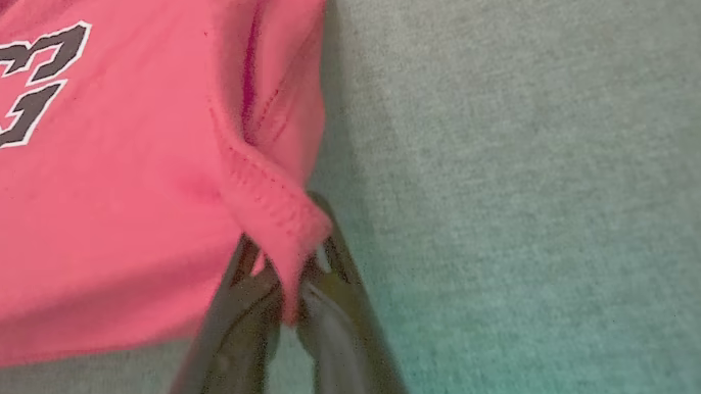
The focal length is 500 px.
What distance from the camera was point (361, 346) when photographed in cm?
7.1

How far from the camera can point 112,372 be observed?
0.484 ft

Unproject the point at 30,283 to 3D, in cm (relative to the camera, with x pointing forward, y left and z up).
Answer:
(13.6, 9.3, -2.5)

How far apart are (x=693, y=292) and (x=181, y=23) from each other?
187 millimetres

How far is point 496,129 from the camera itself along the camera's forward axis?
15.2cm

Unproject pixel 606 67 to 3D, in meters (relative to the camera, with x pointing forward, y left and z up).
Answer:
(0.152, -0.073, 0.038)

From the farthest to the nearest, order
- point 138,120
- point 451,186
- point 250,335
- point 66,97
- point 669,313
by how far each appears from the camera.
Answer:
point 66,97 → point 138,120 → point 451,186 → point 669,313 → point 250,335

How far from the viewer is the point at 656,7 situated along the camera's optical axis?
157mm

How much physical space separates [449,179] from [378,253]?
3.0cm

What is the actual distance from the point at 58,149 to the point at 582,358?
0.178 meters

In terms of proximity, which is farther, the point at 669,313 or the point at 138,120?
the point at 138,120

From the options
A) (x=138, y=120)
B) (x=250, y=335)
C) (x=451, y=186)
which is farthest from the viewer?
(x=138, y=120)

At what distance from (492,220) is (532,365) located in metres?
0.037

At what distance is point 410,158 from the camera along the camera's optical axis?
0.154 m

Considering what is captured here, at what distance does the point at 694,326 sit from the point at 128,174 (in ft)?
0.518

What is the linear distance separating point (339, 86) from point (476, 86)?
0.044 m

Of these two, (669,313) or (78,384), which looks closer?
(669,313)

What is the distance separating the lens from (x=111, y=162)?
0.534ft

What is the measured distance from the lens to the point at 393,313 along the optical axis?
0.137 metres

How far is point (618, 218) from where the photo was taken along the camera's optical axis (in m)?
0.135

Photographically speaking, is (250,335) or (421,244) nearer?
(250,335)

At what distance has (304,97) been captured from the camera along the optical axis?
0.148m

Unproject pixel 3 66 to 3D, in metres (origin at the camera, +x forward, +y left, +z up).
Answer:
(0.222, 0.169, 0.063)
